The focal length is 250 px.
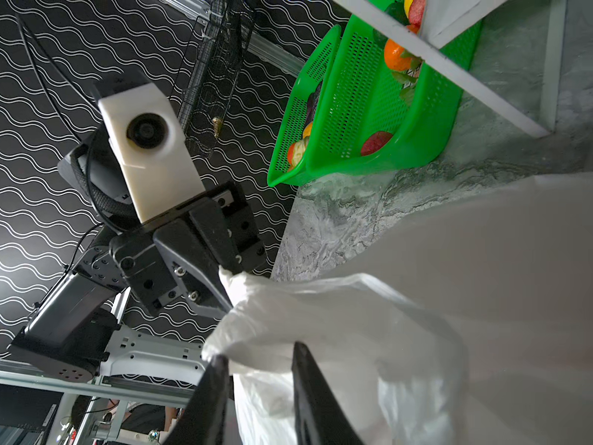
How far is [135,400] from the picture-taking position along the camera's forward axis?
0.638 m

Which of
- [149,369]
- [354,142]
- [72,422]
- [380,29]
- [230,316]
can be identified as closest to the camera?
[230,316]

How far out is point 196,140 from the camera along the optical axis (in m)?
0.700

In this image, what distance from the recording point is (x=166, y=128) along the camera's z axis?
5.09 inches

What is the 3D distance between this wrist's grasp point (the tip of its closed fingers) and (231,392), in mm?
50

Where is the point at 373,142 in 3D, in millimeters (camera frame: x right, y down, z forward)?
(118, -118, 411)

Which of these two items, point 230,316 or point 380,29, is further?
point 380,29

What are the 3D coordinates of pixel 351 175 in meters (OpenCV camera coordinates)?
(0.109, -0.092, 0.542)

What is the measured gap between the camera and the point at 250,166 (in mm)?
776

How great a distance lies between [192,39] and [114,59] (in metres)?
0.222

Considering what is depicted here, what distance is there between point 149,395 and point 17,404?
40.7 centimetres

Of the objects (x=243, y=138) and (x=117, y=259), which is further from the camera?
(x=243, y=138)

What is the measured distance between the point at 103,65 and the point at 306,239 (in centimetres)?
69.0

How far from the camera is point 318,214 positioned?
2.010 ft

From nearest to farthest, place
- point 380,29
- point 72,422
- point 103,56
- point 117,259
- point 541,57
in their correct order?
point 117,259 < point 380,29 < point 541,57 < point 103,56 < point 72,422

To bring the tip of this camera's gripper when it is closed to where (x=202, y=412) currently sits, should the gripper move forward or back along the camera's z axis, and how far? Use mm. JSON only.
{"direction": "back", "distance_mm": 33}

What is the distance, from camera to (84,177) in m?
0.182

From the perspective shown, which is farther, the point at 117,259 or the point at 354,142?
the point at 354,142

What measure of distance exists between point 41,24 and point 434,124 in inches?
35.58

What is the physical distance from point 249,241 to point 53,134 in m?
0.712

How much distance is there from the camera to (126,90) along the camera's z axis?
0.113m

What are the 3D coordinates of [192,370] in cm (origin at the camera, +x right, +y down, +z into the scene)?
(-18.8, 24.7, 42.9)

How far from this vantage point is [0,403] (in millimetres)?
609

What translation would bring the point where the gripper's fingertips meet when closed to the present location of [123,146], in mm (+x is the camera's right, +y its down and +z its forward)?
(-76, -86, 24)

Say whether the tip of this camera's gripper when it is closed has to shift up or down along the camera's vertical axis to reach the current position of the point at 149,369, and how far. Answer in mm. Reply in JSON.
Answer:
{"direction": "down", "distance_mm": 188}

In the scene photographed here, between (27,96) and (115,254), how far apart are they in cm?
74.2

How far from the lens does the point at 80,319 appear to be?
0.292m
